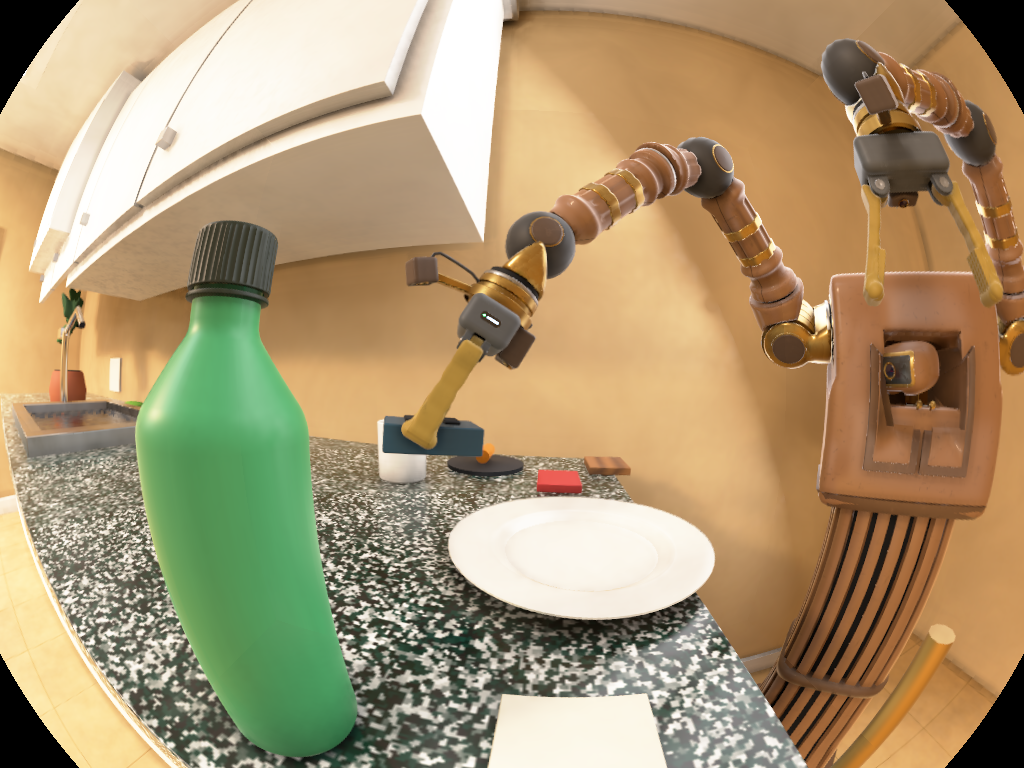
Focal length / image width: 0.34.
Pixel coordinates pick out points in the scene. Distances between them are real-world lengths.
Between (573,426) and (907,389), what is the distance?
2.411 ft

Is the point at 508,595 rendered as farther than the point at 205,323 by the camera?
Yes

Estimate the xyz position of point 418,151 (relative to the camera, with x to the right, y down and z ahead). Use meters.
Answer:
(-0.141, -0.349, 0.431)

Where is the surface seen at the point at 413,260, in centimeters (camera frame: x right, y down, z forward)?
(-8.6, -10.7, 28.2)

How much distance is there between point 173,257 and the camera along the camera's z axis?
648 millimetres

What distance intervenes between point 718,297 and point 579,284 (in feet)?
1.310

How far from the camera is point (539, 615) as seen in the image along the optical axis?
21.5cm

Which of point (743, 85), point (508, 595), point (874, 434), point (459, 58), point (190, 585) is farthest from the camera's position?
point (743, 85)

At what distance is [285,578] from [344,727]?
0.301 feet

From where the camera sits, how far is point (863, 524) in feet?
0.986

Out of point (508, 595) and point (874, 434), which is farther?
point (874, 434)

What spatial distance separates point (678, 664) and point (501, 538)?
216 mm

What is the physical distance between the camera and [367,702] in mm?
116

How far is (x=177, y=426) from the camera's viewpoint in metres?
0.064

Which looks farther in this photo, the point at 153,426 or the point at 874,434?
the point at 874,434

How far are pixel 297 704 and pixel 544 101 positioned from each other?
1326 mm

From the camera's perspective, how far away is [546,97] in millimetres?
872

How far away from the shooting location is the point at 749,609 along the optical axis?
0.812 metres

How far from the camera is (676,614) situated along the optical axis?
0.659ft

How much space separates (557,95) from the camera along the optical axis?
86.8 centimetres

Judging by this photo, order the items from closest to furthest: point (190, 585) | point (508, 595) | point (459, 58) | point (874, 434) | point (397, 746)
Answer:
point (190, 585)
point (397, 746)
point (508, 595)
point (874, 434)
point (459, 58)

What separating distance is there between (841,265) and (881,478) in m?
0.959

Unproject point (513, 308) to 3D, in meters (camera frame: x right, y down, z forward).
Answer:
(0.001, -0.066, 0.300)
